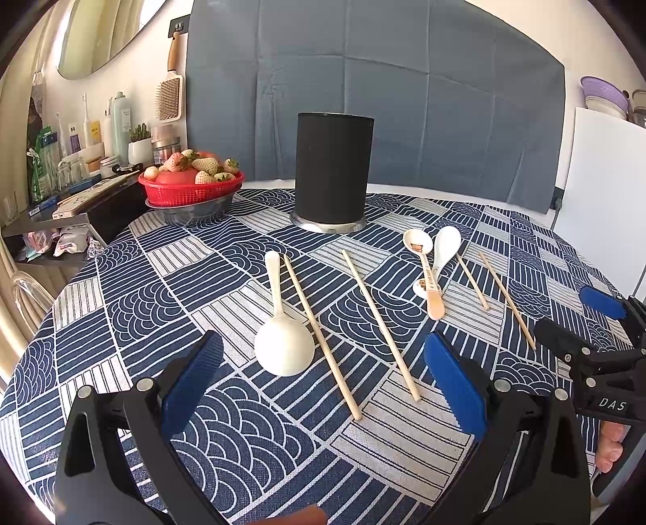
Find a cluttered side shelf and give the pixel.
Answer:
[81, 190]

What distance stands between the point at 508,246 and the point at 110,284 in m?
0.600

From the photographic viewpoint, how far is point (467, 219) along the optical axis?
0.445 metres

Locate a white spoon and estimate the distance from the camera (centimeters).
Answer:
(283, 339), 15.6 centimeters

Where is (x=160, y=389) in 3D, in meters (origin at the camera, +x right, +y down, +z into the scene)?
(-0.053, 0.042, 0.061)

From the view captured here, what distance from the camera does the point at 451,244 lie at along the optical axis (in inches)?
11.57

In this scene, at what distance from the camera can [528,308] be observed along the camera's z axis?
212 mm

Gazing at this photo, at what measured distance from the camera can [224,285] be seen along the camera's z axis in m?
0.227

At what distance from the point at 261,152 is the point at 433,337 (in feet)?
1.815

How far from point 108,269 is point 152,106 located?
18.48 inches

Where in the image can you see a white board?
(606, 194)

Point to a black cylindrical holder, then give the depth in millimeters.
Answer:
[332, 168], 299 millimeters

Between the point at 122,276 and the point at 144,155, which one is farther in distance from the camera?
the point at 144,155

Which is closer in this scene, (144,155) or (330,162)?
(330,162)

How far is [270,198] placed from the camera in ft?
1.498

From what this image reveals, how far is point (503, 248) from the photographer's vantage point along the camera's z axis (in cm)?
34.7

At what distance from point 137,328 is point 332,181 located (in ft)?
0.900

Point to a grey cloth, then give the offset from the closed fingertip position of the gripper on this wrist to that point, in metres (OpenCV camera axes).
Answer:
(404, 101), offset (0.192, -0.410, 0.337)

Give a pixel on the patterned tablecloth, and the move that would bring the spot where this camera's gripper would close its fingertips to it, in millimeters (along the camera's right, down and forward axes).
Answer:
(170,291), offset (-148, -7, 79)

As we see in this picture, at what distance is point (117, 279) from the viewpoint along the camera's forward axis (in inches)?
8.36

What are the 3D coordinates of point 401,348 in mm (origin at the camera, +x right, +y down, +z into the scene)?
(61, 65, 175)

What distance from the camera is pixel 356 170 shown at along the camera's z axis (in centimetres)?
31.0
